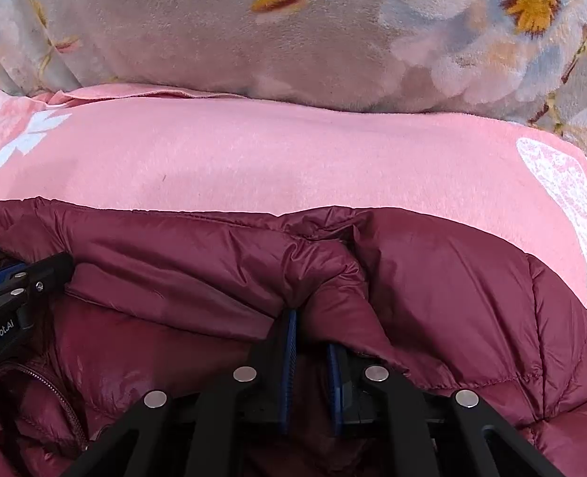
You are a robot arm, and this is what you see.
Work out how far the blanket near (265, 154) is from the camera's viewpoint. It's 183 mm away.
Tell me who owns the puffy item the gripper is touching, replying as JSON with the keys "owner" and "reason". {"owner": null, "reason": "The photo doesn't show who it belongs to, so I can't tell."}
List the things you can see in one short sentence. A maroon quilted garment, pink fabric with white patterns, a floral cloth and black gripper parts are in view.
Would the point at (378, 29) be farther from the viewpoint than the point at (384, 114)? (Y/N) N
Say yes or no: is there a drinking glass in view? No, there isn't one.
